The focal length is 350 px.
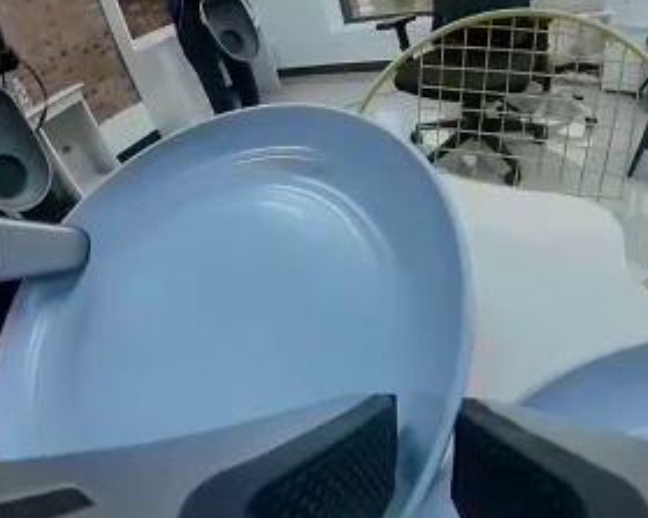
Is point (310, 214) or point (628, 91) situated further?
point (628, 91)

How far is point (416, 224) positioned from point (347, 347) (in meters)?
0.055

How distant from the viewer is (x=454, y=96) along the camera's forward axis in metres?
1.053

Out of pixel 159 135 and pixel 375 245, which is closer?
pixel 375 245

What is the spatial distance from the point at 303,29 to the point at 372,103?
1336 millimetres

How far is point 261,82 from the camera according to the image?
3.128 m

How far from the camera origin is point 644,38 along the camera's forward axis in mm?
1156

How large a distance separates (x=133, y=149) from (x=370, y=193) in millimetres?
3201

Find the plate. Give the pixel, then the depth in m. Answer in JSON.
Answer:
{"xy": [221, 286], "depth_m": 0.169}

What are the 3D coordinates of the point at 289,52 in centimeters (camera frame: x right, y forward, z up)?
(-40.8, 307.5, 192.6)

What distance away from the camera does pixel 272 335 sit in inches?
6.05

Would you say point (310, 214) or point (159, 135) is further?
point (159, 135)

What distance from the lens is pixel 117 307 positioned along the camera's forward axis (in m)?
0.179

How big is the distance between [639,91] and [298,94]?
97.59 inches

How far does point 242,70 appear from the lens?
2.313m

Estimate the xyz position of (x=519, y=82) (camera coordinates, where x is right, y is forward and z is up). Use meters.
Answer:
(0.636, 0.971, 0.603)

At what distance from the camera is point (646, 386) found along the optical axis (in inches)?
4.15

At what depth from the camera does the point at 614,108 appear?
4.451 ft
